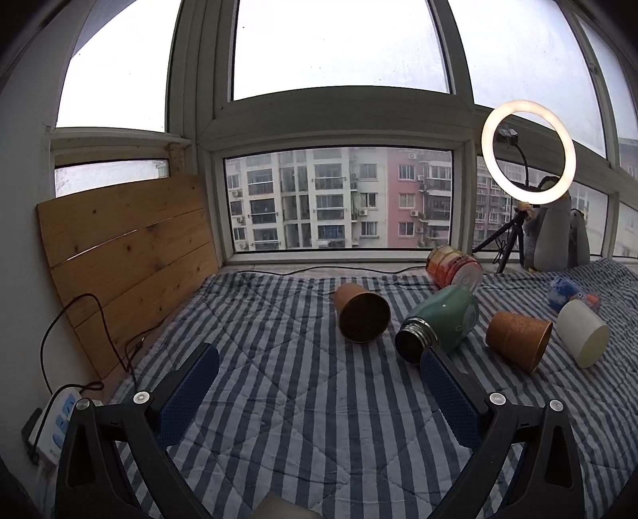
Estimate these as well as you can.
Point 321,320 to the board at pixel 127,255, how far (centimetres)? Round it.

36 cm

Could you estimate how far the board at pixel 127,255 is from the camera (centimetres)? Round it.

34 cm

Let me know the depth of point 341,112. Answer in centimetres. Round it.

50 cm

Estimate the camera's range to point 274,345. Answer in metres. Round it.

0.33 m

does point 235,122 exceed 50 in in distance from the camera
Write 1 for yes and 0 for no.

0

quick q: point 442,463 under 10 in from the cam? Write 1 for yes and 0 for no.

1

